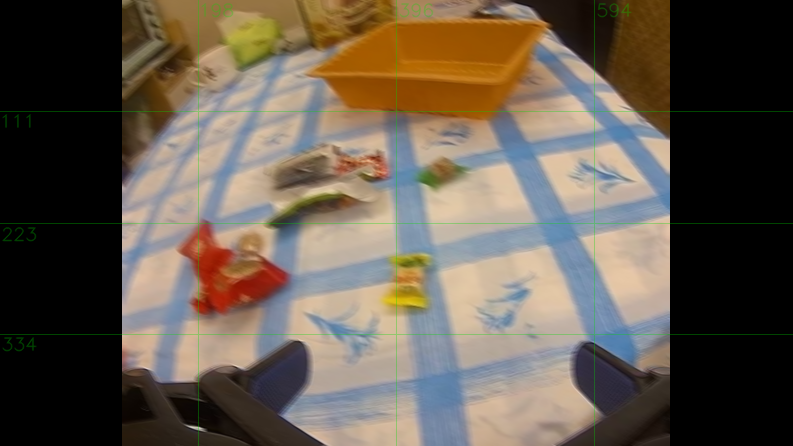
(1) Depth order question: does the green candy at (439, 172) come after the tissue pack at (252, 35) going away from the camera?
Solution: No
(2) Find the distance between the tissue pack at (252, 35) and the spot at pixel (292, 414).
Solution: Approx. 0.889 m
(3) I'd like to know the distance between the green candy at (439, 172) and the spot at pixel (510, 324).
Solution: Approx. 0.169 m
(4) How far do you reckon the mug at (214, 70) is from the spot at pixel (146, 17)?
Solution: Approx. 0.931 m
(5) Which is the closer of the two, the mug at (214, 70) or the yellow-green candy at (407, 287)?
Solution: The yellow-green candy
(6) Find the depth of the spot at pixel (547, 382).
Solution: Approx. 0.225 m
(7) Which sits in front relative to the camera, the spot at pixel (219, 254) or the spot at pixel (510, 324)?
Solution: The spot at pixel (510, 324)
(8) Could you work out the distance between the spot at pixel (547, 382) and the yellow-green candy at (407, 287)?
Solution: Approx. 0.120 m
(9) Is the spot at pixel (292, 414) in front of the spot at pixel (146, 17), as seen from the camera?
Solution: Yes
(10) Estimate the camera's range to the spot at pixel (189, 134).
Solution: Approx. 0.675 m
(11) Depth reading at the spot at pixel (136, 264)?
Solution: Approx. 0.431 m
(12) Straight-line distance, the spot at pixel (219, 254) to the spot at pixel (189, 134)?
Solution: Approx. 0.425 m
